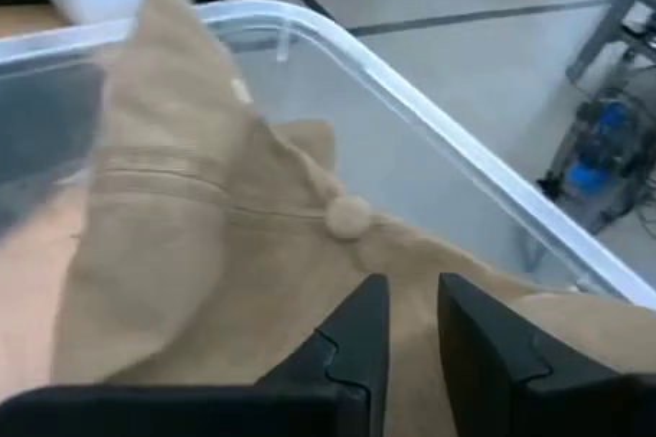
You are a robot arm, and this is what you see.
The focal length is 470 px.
* **sideways alignment to the tan hat at <228, 238>:** Left by 51 millimeters.
